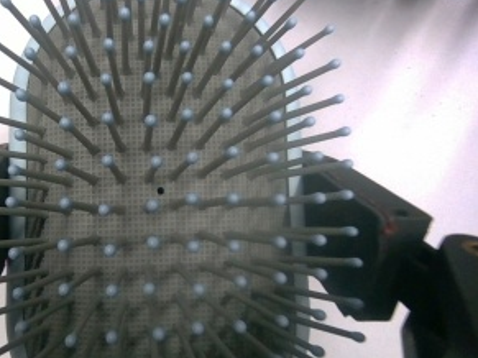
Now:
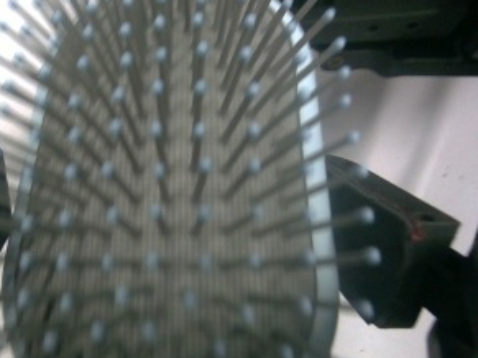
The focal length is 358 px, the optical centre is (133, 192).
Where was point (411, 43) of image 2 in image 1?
moved
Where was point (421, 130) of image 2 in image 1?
out of view
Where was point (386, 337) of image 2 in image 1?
hidden
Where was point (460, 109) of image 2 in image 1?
out of view
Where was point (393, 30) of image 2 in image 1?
moved
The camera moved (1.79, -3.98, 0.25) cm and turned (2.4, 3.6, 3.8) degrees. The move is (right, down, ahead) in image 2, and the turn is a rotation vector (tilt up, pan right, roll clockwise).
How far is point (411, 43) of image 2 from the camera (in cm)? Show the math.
Match in image 1: it moved, so can't triangulate
Depth by eye ≈ 11.1 cm
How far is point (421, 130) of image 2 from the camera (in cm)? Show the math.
Match in image 1: out of view, so can't triangulate
Depth by eye ≈ 16.3 cm
